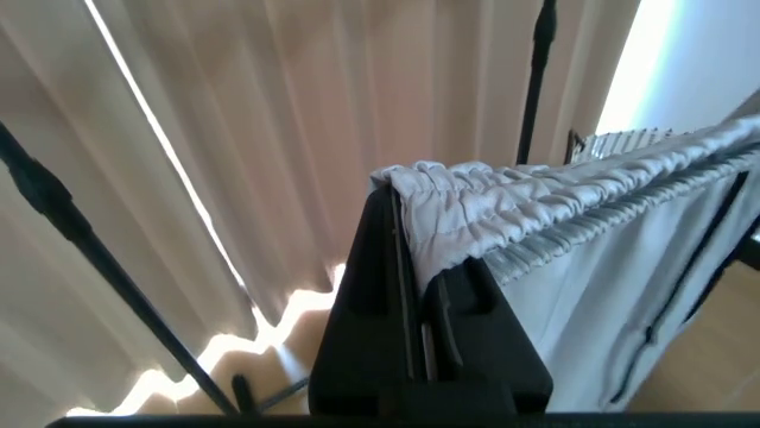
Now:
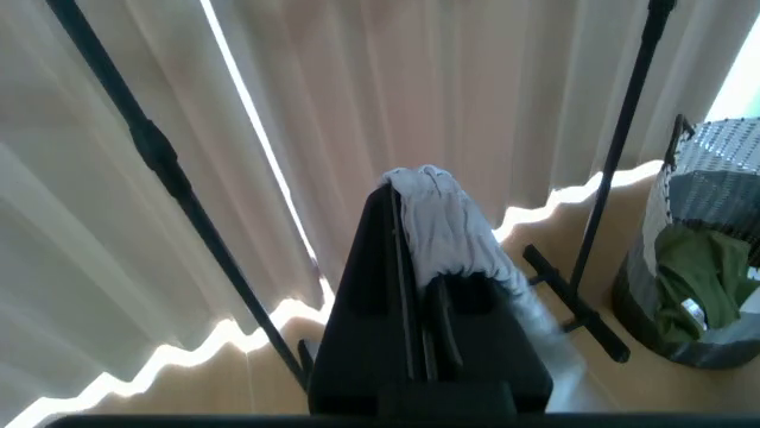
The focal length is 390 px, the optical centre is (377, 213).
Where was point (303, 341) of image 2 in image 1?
[239, 377]
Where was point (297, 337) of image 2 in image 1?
[231, 373]
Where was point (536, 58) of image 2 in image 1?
[446, 83]
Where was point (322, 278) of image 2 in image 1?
[254, 307]
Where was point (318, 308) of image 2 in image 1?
[253, 338]
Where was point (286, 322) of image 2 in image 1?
[219, 360]
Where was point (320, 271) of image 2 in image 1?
[251, 299]
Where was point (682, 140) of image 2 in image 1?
[576, 152]
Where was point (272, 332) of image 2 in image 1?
[200, 375]
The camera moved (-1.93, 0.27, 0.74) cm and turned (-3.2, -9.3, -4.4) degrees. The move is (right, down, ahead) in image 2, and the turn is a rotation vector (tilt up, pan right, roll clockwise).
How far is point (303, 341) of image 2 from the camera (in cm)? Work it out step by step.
Match in image 1: (239, 377)
Lens distortion: small
Without the rotation = (239, 377) rotated by (3.2, 9.3, 4.4) degrees = (299, 337)
Shift in x = 299 - 303 = -4 px, too small to triangulate
Estimated depth ≈ 112.9 cm
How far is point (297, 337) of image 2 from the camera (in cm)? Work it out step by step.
Match in image 1: (231, 373)
Lens distortion: small
Without the rotation = (231, 373) rotated by (3.2, 9.3, 4.4) degrees = (292, 333)
Shift in x = 292 - 297 = -5 px, too small to triangulate
Estimated depth ≈ 115.9 cm
